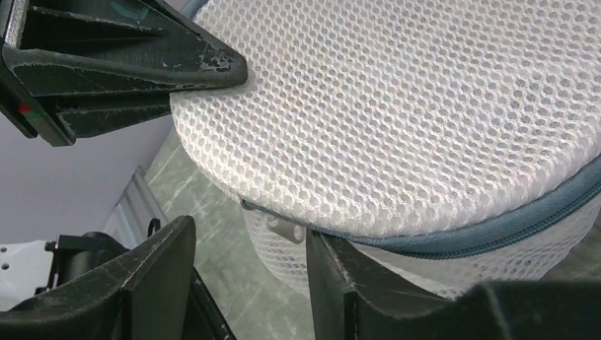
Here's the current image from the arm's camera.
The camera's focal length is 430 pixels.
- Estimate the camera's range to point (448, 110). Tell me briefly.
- Depth: 148 mm.
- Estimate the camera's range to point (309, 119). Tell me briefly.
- Depth: 153 mm.
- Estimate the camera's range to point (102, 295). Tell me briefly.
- Depth: 76 mm.
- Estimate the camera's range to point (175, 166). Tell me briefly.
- Depth: 619 mm.
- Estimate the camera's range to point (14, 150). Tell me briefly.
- Depth: 592 mm.
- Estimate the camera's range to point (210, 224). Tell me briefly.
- Depth: 501 mm.
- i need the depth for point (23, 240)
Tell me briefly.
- Depth: 651 mm.
